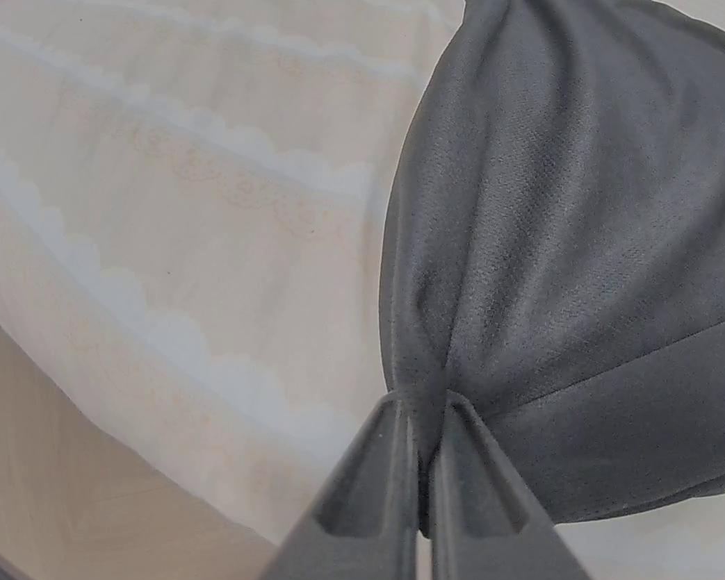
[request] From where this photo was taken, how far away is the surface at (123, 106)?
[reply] approximately 15.6 centimeters
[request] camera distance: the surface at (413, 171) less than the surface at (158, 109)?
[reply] yes
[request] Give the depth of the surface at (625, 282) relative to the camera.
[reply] approximately 10.3 centimeters
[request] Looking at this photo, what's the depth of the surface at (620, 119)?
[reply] approximately 13.5 centimeters
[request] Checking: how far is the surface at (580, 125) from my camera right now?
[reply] approximately 13.0 centimeters
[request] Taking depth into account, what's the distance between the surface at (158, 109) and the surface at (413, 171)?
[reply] approximately 13.1 centimeters
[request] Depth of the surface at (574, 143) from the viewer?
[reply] approximately 12.7 centimeters
